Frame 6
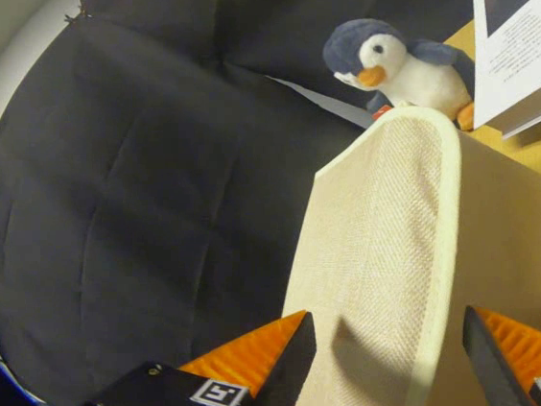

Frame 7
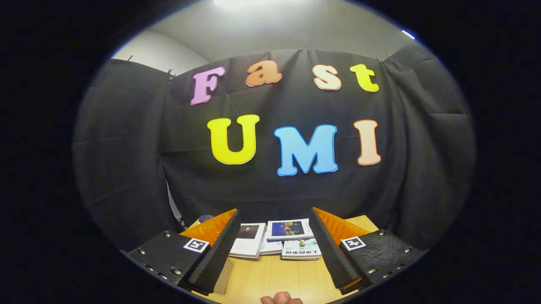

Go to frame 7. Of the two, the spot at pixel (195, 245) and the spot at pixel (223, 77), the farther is the spot at pixel (223, 77).
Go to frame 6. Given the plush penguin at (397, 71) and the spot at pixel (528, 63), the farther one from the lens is the plush penguin at (397, 71).
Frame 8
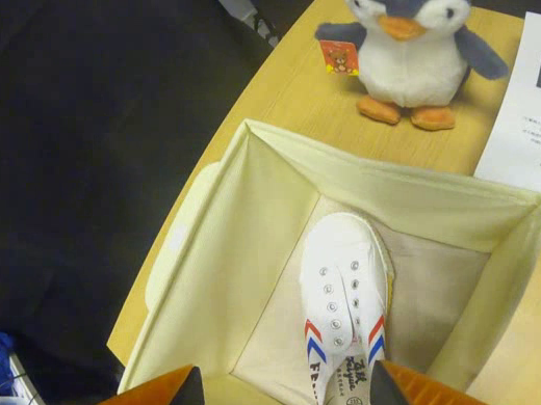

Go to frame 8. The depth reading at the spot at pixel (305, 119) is 44.3 cm.
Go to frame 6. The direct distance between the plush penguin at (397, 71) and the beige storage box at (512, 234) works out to 26.8 cm.
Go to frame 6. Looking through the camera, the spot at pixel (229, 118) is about 98.1 cm away.
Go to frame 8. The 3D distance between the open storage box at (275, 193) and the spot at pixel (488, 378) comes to 28.2 cm.
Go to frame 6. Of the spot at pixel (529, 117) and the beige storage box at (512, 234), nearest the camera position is the beige storage box at (512, 234).
